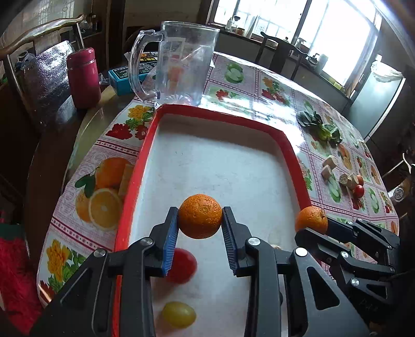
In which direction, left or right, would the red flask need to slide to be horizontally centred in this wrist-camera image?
right
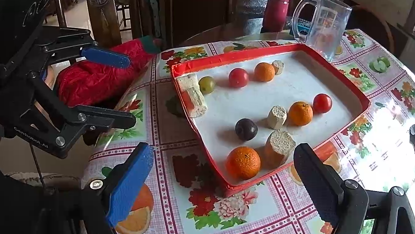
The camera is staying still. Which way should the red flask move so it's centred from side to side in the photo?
left
